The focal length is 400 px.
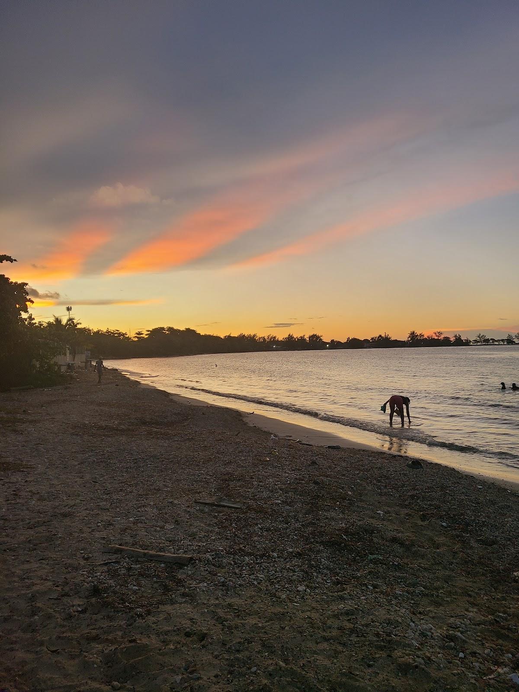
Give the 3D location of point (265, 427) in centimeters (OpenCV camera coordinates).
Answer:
(36, 465, 2288)

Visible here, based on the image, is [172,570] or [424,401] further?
[424,401]

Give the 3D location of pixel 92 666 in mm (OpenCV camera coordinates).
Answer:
(-1741, 3335, 4176)

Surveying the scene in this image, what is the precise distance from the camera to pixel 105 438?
15883mm

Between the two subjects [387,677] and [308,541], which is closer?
[387,677]

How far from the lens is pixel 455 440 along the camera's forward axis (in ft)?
68.6

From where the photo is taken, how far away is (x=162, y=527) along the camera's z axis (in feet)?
25.1

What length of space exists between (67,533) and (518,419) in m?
29.0

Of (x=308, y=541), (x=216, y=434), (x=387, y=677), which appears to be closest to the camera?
(x=387, y=677)

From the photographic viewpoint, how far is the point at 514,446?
19.5 m

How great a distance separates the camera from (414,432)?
23109 millimetres

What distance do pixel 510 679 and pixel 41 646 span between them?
5.13 m

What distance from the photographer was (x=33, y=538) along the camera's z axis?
22.5 ft

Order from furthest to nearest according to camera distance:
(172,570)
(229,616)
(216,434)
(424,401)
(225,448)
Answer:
1. (424,401)
2. (216,434)
3. (225,448)
4. (172,570)
5. (229,616)

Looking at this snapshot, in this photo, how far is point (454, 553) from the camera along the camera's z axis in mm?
7461

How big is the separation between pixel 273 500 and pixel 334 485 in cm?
239

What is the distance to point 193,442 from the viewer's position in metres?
16.3

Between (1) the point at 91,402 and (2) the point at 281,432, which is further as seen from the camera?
(1) the point at 91,402

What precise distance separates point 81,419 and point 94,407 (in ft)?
16.0

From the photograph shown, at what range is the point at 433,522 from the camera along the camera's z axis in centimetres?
900

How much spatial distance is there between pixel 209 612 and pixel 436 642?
2.83 m

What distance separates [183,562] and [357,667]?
2.98m

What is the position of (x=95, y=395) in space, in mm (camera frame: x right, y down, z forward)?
(-12577, 3805, 30812)
